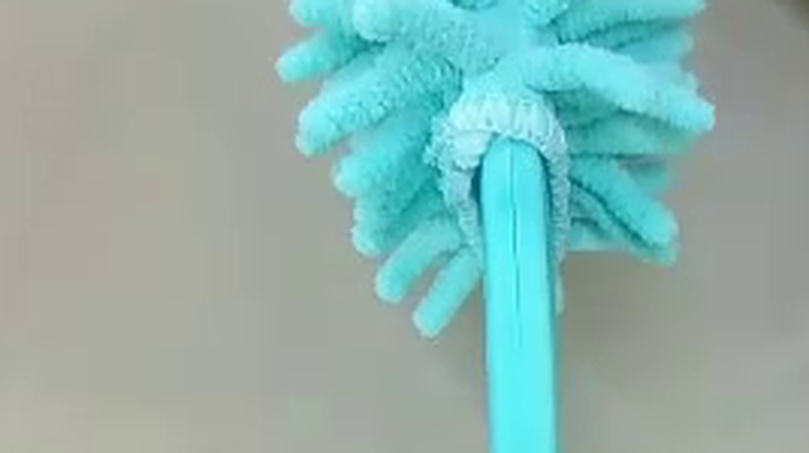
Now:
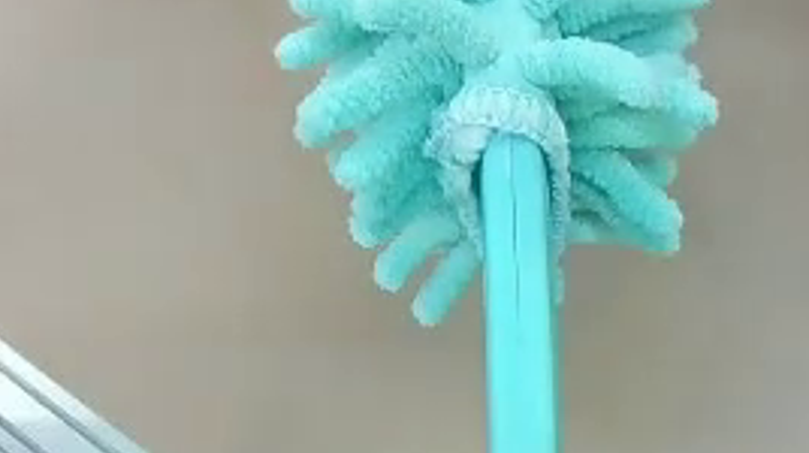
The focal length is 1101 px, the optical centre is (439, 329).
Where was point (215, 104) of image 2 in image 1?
out of view
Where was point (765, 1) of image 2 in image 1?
out of view
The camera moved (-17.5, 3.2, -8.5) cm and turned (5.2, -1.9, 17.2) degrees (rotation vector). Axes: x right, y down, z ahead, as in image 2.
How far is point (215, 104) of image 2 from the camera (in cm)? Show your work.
Same point in image 1: out of view, so can't triangulate
Estimated depth ≈ 56.7 cm
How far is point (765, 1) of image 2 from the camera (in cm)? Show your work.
Same point in image 1: out of view, so can't triangulate
Estimated depth ≈ 49.5 cm
